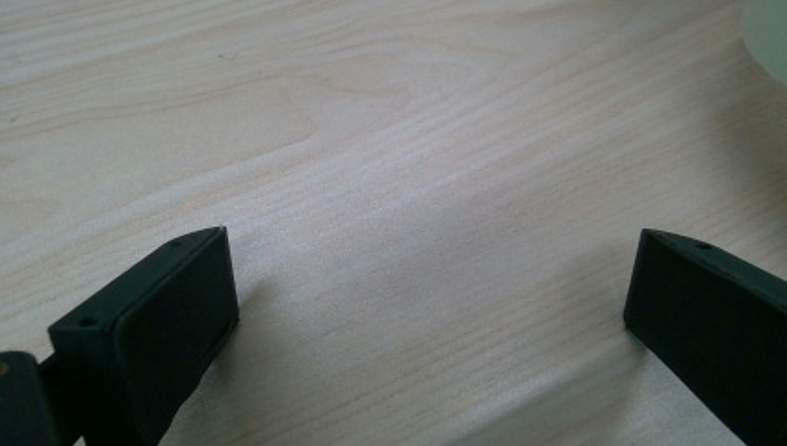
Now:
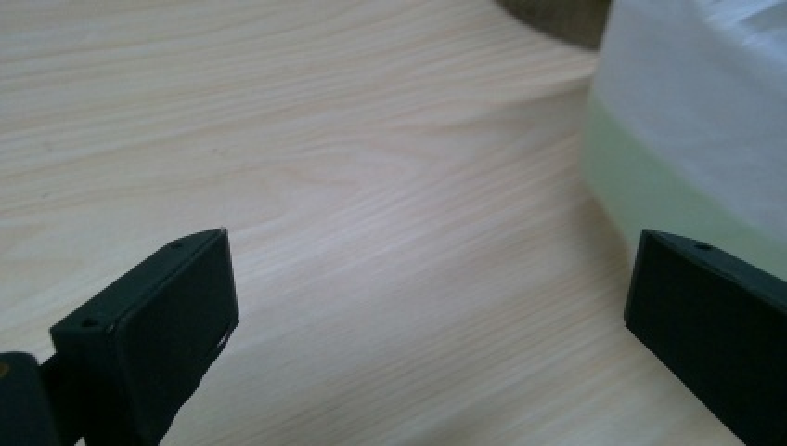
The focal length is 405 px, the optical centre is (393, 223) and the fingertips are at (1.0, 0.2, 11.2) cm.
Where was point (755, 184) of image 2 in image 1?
out of view
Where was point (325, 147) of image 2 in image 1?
[364, 47]
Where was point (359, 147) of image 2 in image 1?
[408, 45]
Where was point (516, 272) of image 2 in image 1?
[638, 203]
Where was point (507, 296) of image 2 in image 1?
[627, 237]
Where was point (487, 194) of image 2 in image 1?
[588, 99]
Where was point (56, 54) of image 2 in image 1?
out of view
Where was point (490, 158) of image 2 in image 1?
[590, 52]
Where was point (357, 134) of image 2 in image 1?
[404, 29]
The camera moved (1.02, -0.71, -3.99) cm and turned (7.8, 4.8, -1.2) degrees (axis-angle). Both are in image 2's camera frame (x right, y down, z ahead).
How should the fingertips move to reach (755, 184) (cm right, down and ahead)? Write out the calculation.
Match in image 1: out of view, so can't triangulate
Estimated depth ≈ 16.7 cm
Right of the camera ≈ 15.2 cm
Down from the camera ≈ -1.6 cm
From the fingertips = (right, down, depth) - fingertips = (15.2, -1.6, 16.7) - (1.0, 0.2, 11.2) = (14.2, -1.8, 5.5) cm
Is that point where the fingertips would close? no
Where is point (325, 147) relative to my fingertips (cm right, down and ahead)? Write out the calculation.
Match in image 1: (364, 47)
Lens distortion: small
Without the rotation = (364, 47) rotated by (-7.8, -4.8, 1.2) degrees = (335, 107)
Shift in y = 107 - 147 = -40 px
Pixels from centre = 107 - 223 = -116 px
Depth = (focal length * move down - pixels from centre * move ahead) / shift = (405 * (-0.71) - (-116) * (-3.99)) / (-40) = (-287.55 - 462.84) / (-40) = -750.39 / (-40) = 18.8 cm
Right of the camera = (x - centre x) * depth / focal length = (325 - 393) * 18.8 / 405 = -3.2 cm
Down from the camera = (y - centre y) * depth / focal length = (147 - 223) * 18.8 / 405 = -3.5 cm
From the fingertips = (right, down, depth) - fingertips = (-3.2, -3.5, 18.8) - (1.0, 0.2, 11.2) = (-4.2, -3.7, 7.6) cm
Is that point where the fingertips would close? no
